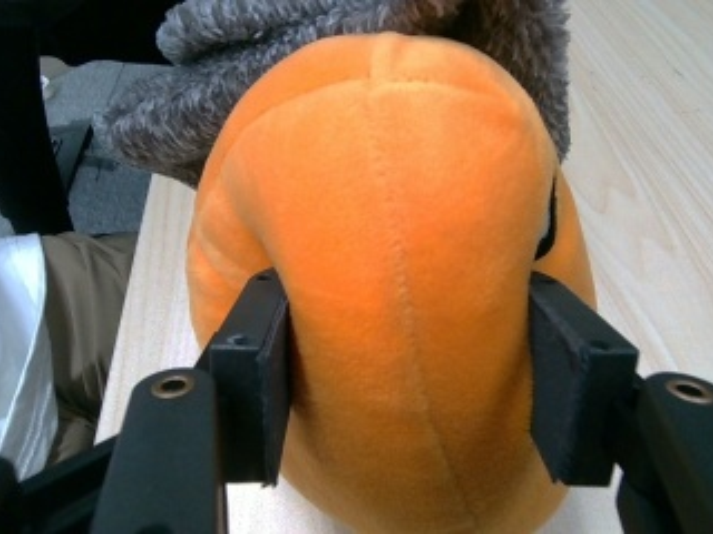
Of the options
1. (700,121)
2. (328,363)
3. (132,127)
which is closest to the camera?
(328,363)

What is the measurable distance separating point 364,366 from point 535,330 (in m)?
0.031

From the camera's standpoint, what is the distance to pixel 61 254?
0.330 metres

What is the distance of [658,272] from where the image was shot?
0.227 metres

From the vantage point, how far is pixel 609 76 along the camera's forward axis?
1.084ft

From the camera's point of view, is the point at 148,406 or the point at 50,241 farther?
the point at 50,241

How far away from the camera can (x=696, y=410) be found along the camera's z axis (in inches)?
2.41

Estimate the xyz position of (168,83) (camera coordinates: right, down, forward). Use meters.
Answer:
(-0.061, -0.060, 0.156)

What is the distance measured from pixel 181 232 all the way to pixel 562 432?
21.2 cm

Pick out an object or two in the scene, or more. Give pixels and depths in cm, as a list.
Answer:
- orange plush ball (393, 256): 7.6 cm

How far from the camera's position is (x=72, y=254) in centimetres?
33.3

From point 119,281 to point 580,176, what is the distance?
0.988 feet

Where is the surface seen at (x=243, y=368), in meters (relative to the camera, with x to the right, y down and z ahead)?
(-0.016, 0.015, 0.070)

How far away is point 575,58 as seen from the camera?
1.129 ft

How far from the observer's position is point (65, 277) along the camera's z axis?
320mm

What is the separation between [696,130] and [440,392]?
1.000 ft

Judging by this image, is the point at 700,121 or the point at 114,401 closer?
the point at 114,401

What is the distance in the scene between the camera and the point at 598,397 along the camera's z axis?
2.81 inches
